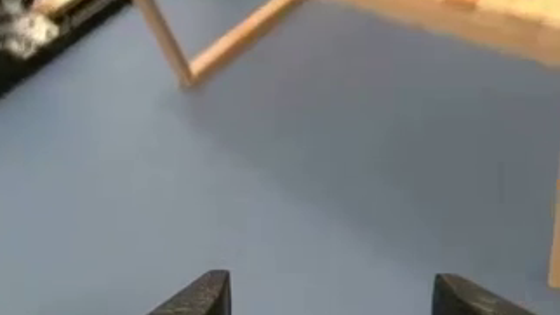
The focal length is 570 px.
From where this photo was taken, how far away is the point at <306, 274>? -> 363 mm.
Give me the range from the camera to the point at <383, 136>. -> 430 mm.
What is the distance between the point at <306, 274> and the point at <383, 136>, measured point to point? -> 129 mm.
Find the depth of the point at <86, 261>. -> 432 mm.
Between the point at <357, 4> and the point at <333, 272>, which is further from where the shot was taken? -> The point at <333, 272>.
